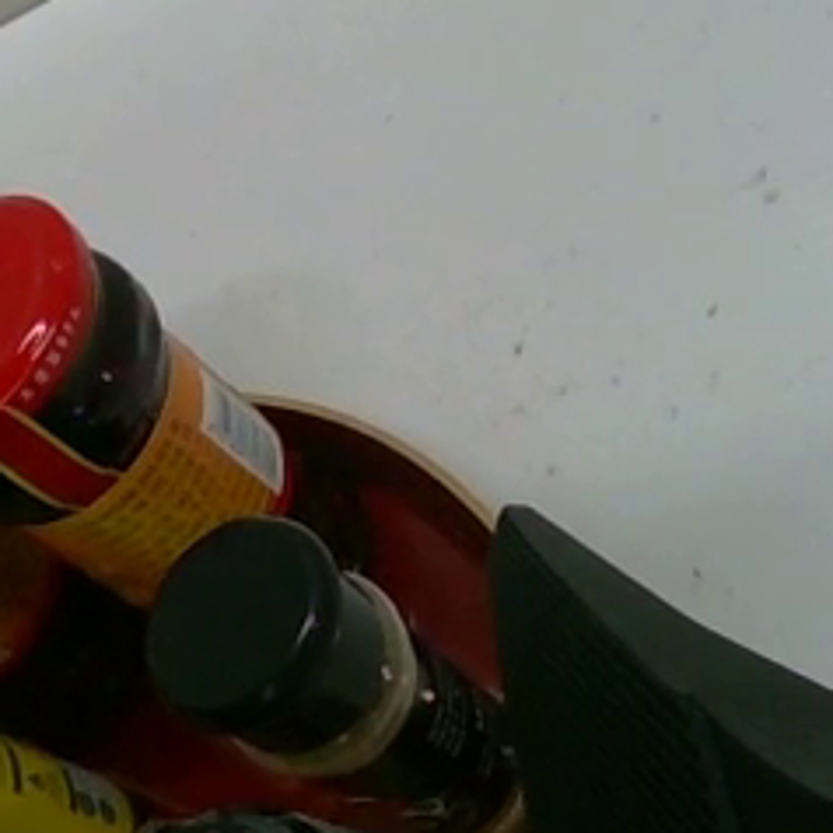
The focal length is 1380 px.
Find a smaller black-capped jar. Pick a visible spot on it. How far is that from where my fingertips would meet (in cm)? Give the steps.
Where the fingertips would meet: pixel (177, 544), depth ≈ 14.9 cm
Smaller black-capped jar: pixel (281, 652), depth ≈ 23.7 cm
Forward = object depth − fingertip depth = 23.7 − 14.9 = 8.8 cm
Right of the fingertips ≈ 1.5 cm
Down from the fingertips ≈ 3.0 cm
Total distance = √(forward² + right² + down²) = √(8.8² + 1.5² + 3.0²) = 9.4 cm
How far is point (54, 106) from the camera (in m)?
0.577
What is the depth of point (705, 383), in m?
0.342
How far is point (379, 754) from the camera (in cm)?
26.2
